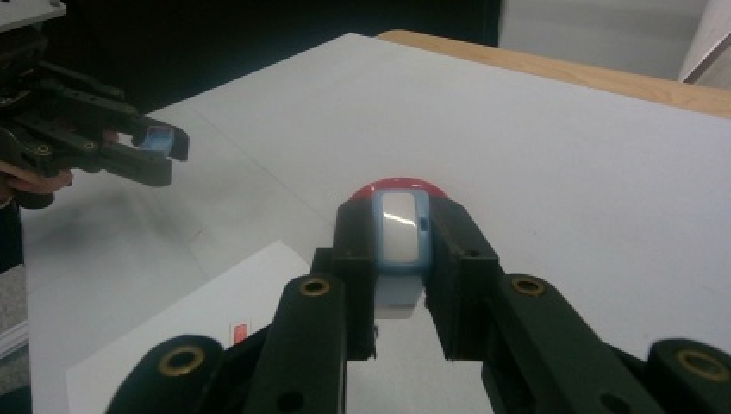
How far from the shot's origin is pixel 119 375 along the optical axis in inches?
8.30

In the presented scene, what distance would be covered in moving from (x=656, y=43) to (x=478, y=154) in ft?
4.881

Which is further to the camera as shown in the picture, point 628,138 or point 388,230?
point 628,138

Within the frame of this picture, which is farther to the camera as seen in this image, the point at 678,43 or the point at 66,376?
the point at 678,43

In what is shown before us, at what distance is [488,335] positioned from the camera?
0.075m

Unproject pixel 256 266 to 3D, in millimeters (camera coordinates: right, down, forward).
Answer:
(-75, 42, 259)

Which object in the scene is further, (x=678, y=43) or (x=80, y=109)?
(x=678, y=43)

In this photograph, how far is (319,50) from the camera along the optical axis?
0.571 meters

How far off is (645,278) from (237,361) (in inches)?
9.05

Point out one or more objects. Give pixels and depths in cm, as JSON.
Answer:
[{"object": "small pale blue box", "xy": [400, 233], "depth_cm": 9.1}]

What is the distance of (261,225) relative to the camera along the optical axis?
0.954 feet

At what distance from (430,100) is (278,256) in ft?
0.799

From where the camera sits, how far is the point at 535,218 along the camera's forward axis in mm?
254

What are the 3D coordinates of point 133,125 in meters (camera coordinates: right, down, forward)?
(-0.168, -0.059, 0.270)

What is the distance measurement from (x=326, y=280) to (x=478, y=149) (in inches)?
11.07

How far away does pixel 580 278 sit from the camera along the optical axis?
214mm

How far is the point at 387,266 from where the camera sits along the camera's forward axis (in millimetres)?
88

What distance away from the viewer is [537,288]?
7.0 centimetres
